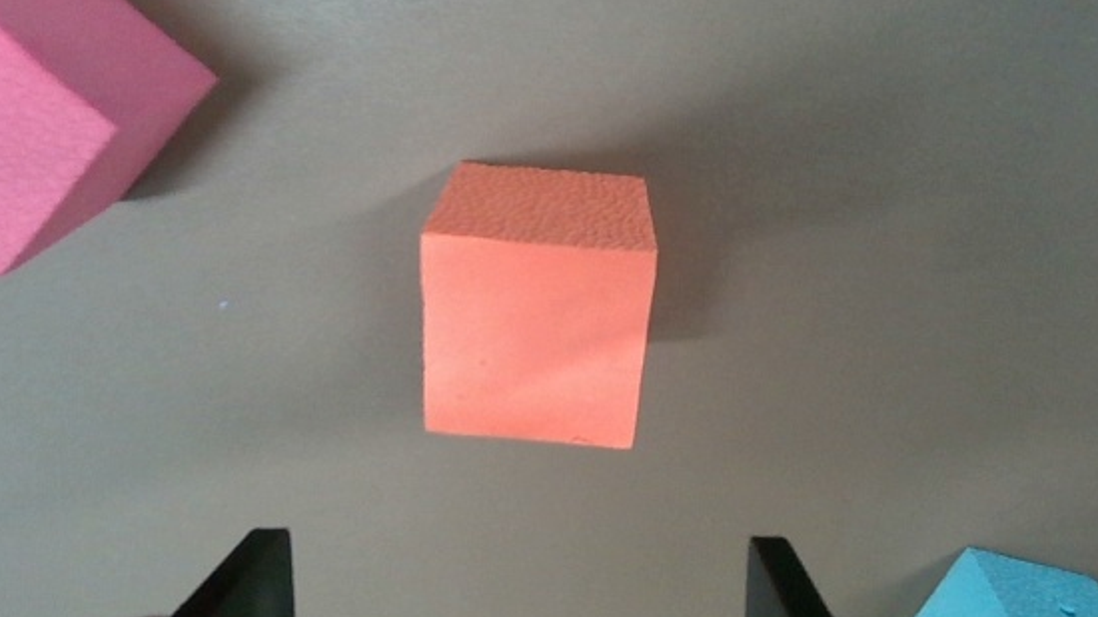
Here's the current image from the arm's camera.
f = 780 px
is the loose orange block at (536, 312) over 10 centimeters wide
No
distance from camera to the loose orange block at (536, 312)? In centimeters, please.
20.3 centimeters
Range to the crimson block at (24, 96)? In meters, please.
0.183 meters
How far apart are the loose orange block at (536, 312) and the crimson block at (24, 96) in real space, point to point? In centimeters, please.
13.4 centimeters
